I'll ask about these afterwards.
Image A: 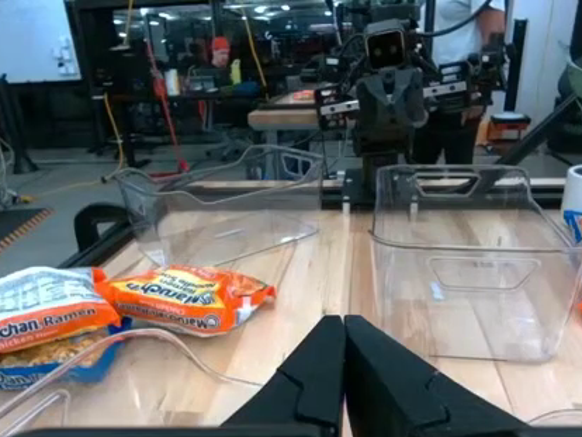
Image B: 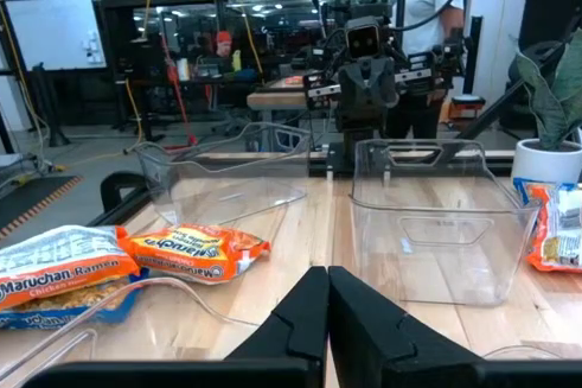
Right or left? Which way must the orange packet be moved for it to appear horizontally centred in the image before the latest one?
right
